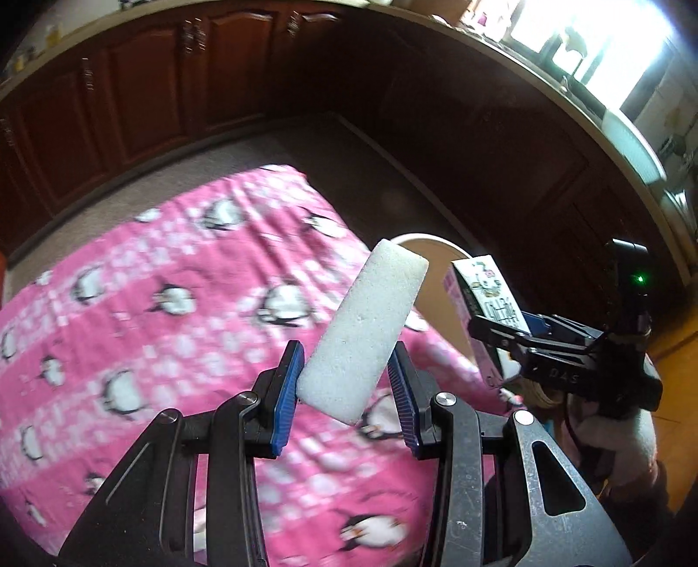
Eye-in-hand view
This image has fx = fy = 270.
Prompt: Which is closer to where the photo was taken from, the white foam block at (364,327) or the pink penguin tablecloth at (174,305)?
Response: white foam block

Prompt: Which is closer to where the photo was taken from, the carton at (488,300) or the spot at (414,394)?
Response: spot at (414,394)

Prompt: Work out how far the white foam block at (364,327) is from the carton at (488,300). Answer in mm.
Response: 148

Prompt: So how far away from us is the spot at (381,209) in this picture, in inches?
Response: 44.0

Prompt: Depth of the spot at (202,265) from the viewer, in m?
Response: 0.253

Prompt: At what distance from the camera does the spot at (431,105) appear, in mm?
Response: 911

